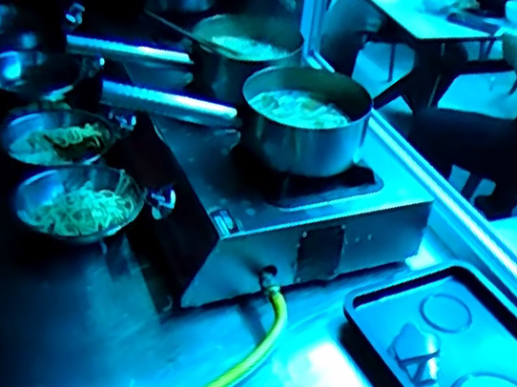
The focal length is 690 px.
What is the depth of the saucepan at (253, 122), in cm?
102.3
